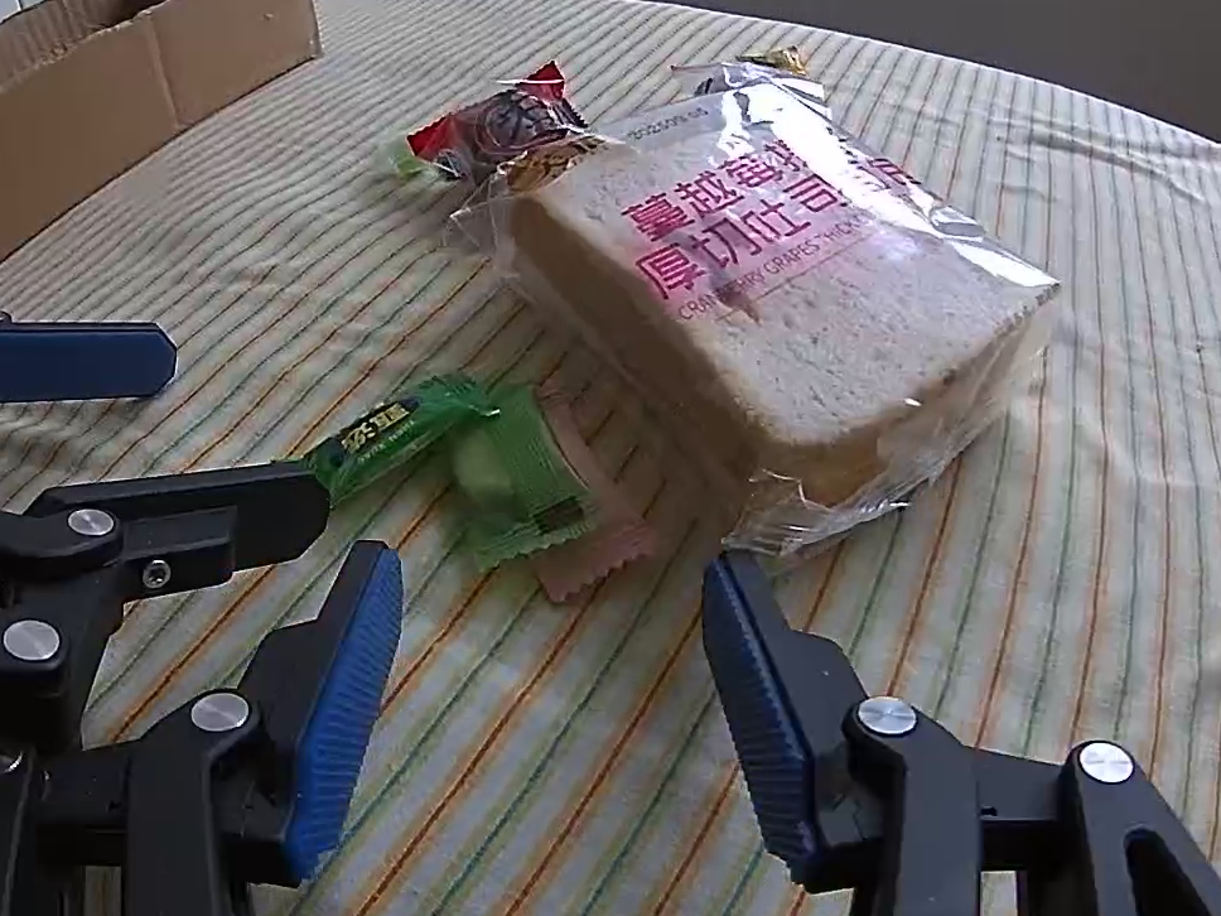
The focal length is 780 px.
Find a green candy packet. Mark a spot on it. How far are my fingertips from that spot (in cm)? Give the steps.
Where the fingertips would meet: pixel (550, 582), depth ≈ 12.9 cm
Green candy packet: pixel (529, 501), depth ≈ 14.0 cm
Ahead = object depth - fingertip depth = 14.0 - 12.9 = 1.1 cm
Right of the fingertips ≈ -0.4 cm
Down from the fingertips ≈ -1.2 cm
Distance = sqrt(ahead^2 + right^2 + down^2) = sqrt(1.1^2 + (-0.4)^2 + (-1.2)^2) = 1.7 cm
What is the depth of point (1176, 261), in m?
0.196
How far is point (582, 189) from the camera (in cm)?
16.4
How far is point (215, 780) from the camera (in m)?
0.065
